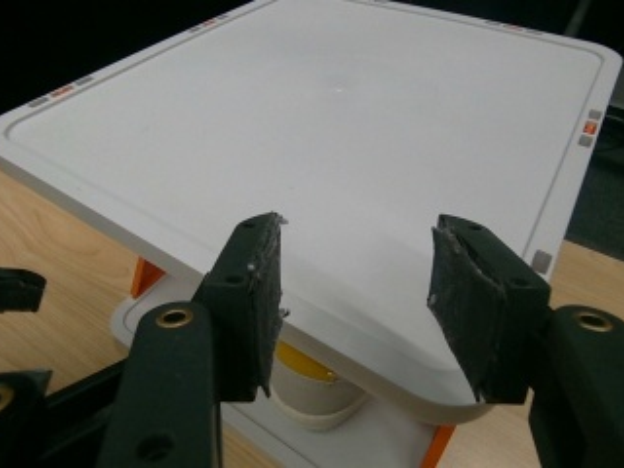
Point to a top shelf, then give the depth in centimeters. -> column 320, row 108, 21 cm
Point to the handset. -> I don't see the handset anywhere in the frame.
